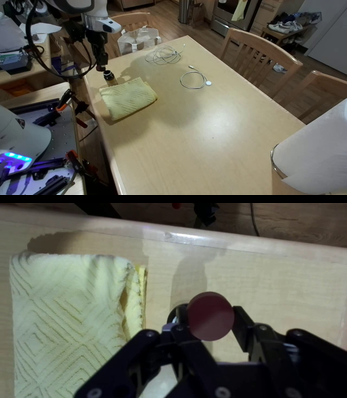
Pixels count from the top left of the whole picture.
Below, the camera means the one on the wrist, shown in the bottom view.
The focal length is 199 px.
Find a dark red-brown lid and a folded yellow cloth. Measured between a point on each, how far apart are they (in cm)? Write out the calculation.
Dark red-brown lid: at (211, 319), depth ≈ 16.2 cm
Folded yellow cloth: at (68, 324), depth ≈ 23.5 cm
Offset across the image ≈ 15.6 cm
Depth offset = 23.5 - 16.2 = 7.3 cm
Distance = √(offset across the image² + depth offset²) = √(15.6² + 7.3²) = 17.2 cm
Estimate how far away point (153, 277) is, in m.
0.27
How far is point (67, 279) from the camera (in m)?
0.22
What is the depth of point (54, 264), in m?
0.22
